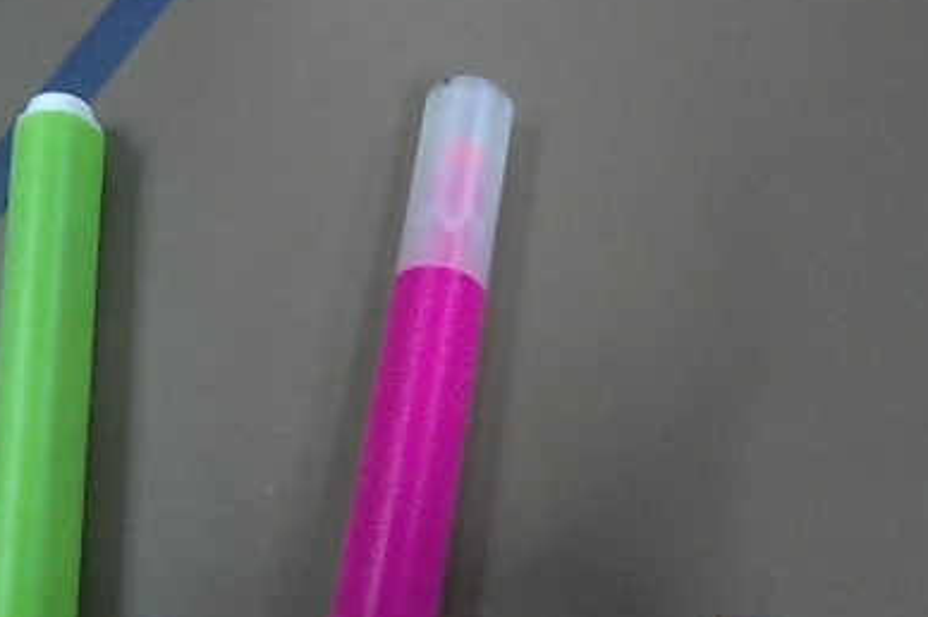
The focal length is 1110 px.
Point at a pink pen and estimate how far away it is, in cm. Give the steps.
Position in the image: (400, 556)
Endpoints: (360, 456), (461, 476)
Size in pixels = sqrt((461 - 360)^2 + (476 - 456)^2) = 103 px
Real size: about 1.6 cm
Depth = focal length * real size / size in pixels = 1110 * 1.6 / 103 = 17.2 cm
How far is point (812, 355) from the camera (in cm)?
18.5
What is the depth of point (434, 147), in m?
0.19
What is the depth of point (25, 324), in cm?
18.3
